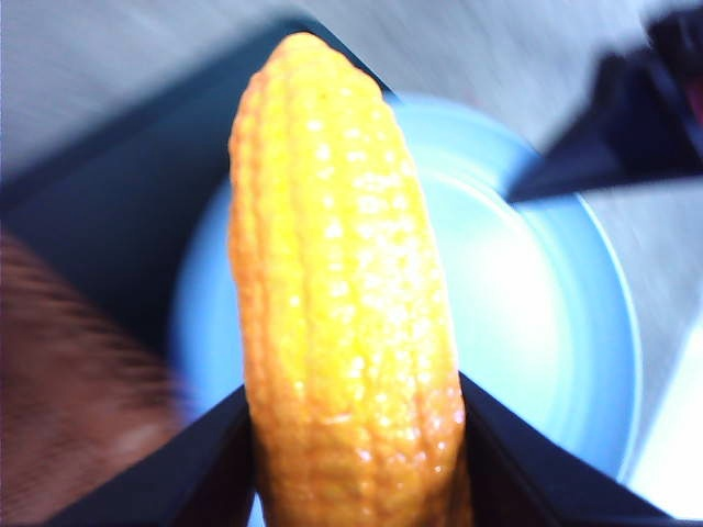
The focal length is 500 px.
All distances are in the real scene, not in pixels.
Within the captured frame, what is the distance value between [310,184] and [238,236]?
18mm

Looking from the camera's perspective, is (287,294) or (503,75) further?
(503,75)

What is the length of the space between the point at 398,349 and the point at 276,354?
0.022 metres

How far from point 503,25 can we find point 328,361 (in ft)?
1.592

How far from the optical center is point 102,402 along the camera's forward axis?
8.96 inches

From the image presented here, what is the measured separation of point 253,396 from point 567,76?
491mm

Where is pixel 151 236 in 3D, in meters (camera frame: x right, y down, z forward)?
(-0.123, -0.016, 0.295)

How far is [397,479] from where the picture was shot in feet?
0.277

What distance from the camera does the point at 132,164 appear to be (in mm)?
308

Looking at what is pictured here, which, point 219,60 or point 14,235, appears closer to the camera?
point 14,235

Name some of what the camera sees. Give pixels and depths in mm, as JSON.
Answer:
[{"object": "long orange-yellow bumpy toy corn", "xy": [339, 296], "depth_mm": 88}]

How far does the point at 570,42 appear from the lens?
0.505 metres

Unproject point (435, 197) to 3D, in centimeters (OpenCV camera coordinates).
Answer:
(3.8, -3.4, 25.2)

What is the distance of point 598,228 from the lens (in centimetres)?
26.9

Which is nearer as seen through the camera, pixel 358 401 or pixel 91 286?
pixel 358 401

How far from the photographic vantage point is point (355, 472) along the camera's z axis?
8.5cm

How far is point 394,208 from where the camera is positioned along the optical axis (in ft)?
0.315

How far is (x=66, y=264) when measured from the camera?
0.275 meters
